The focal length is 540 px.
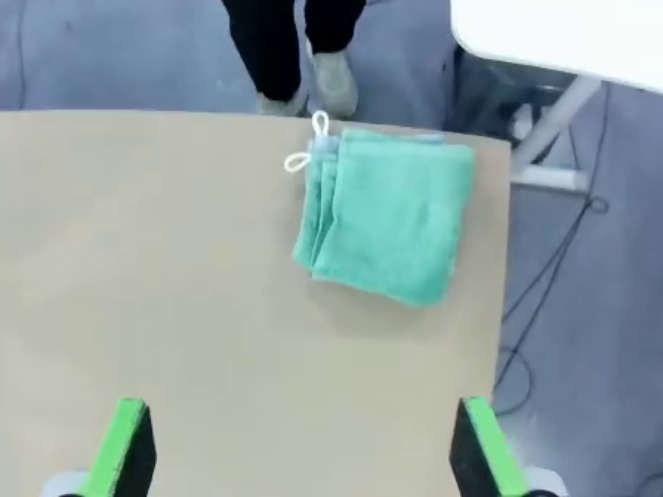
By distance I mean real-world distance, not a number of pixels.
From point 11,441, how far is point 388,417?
52.6cm

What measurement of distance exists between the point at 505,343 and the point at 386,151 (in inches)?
40.90

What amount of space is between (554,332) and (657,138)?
0.759 m

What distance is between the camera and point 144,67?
1678 mm

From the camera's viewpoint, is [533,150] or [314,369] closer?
[314,369]

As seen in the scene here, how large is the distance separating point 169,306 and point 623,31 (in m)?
0.769

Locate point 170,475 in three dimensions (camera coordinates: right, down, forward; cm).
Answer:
(-20.0, 28.7, 61.7)

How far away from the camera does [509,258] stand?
5.006 ft

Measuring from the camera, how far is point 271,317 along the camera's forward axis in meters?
0.643

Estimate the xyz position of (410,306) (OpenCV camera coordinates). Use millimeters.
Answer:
(95, 69, 636)

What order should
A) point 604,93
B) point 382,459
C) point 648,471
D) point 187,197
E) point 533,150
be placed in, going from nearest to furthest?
point 382,459, point 187,197, point 533,150, point 648,471, point 604,93

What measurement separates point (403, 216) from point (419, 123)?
107.2 centimetres

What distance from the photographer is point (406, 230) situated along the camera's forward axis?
59.7 cm

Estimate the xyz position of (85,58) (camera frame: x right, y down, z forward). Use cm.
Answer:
(-86.4, -69.5, 170.2)

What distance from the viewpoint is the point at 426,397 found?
62.0cm

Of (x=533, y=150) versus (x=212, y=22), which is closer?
(x=533, y=150)

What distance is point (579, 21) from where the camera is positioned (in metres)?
0.695

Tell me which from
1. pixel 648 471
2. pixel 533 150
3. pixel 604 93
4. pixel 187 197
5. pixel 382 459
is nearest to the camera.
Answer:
pixel 382 459

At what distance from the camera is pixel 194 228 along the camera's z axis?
664 millimetres

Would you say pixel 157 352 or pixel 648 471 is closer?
pixel 157 352

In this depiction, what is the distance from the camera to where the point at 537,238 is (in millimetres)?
1526

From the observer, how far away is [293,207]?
66.3cm

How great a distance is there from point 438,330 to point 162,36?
152.2 centimetres
